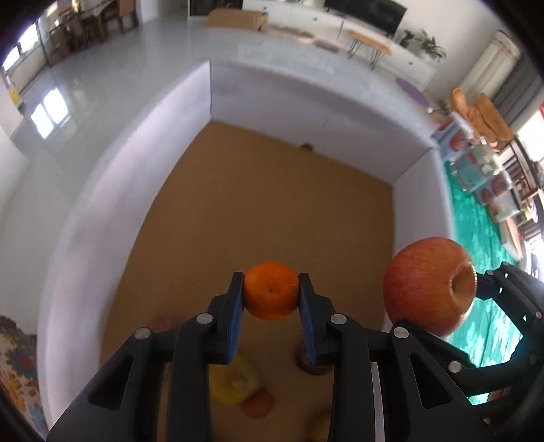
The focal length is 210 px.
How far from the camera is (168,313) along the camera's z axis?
0.169 metres

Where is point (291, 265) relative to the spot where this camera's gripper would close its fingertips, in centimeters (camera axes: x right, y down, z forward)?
(2.2, 0.6, 7.6)

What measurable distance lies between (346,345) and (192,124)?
27.4 cm

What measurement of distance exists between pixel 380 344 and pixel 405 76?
9.350 ft

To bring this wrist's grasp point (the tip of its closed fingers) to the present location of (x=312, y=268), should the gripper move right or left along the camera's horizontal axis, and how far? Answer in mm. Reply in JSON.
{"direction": "right", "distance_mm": 44}

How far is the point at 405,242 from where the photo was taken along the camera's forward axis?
208 mm

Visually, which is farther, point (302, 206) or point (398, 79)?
point (398, 79)

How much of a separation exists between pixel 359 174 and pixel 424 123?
1868 mm

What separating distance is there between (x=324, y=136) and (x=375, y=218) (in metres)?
0.122

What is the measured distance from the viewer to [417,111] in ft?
4.646

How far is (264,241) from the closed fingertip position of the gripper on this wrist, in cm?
8.3

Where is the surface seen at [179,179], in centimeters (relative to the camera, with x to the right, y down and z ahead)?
(-10.3, -5.2, 22.1)

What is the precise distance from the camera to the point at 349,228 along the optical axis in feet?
0.765

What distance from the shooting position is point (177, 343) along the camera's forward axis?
6.1 cm

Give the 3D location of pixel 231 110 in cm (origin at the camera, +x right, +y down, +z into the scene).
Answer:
(-5.0, -15.2, 24.6)

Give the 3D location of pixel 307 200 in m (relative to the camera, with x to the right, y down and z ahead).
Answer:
(0.044, -0.028, 0.237)

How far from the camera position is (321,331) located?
0.071 metres

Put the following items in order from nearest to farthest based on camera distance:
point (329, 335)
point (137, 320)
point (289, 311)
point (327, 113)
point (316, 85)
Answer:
point (329, 335) → point (289, 311) → point (137, 320) → point (316, 85) → point (327, 113)

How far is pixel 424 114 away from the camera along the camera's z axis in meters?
1.442

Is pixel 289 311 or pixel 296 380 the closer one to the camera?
pixel 289 311

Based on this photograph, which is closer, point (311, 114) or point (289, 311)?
point (289, 311)

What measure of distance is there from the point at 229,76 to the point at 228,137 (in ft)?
0.271

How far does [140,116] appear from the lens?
13.7 centimetres

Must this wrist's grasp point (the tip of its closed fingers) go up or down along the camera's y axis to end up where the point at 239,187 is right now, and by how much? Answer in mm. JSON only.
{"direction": "up", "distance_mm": 76}

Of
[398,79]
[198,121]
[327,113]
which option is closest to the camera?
[327,113]

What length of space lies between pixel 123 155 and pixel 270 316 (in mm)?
162

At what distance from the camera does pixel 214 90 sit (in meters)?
0.224
